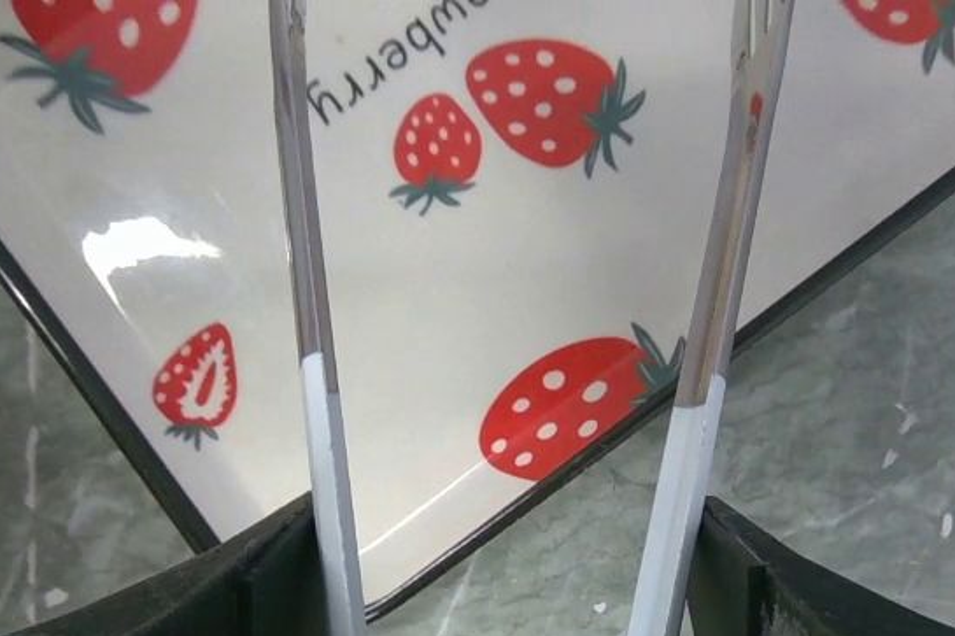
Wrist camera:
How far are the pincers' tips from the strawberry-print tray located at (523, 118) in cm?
About 18.1 cm from the strawberry-print tray.
